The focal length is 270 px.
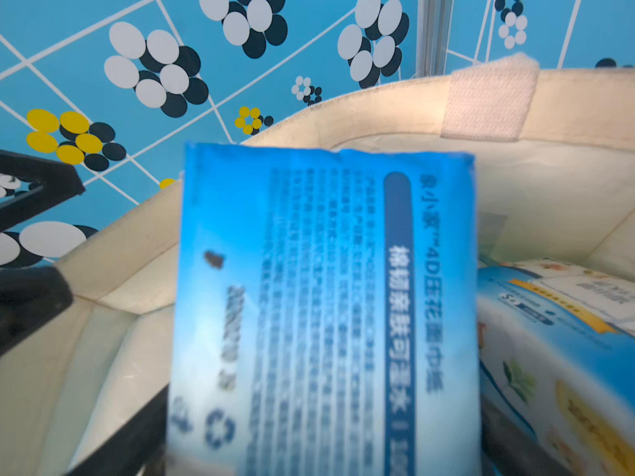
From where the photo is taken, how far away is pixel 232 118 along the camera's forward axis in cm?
43.1

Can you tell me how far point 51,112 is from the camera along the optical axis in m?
0.31

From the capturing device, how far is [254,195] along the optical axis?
0.07 meters

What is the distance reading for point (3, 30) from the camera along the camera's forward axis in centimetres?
25.3

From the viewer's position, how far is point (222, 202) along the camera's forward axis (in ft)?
0.22

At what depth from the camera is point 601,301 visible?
129 millimetres

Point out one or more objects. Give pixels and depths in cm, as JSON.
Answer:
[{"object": "blue pack", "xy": [326, 308], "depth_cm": 6.5}]

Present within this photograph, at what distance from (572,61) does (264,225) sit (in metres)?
0.48

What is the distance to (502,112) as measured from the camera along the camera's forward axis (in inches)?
5.51

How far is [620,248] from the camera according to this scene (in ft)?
0.51

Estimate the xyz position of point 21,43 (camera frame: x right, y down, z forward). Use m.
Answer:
(-0.309, -0.189, 0.264)

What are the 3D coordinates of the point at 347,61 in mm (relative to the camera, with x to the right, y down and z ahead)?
(52, -287, 460)

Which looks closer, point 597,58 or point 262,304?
point 262,304

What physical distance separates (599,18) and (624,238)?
1.010ft

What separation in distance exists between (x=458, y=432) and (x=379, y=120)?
15.4 cm

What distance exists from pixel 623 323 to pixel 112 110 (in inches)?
19.73

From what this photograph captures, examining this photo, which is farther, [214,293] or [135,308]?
[135,308]

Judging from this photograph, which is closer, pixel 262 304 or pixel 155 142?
pixel 262 304
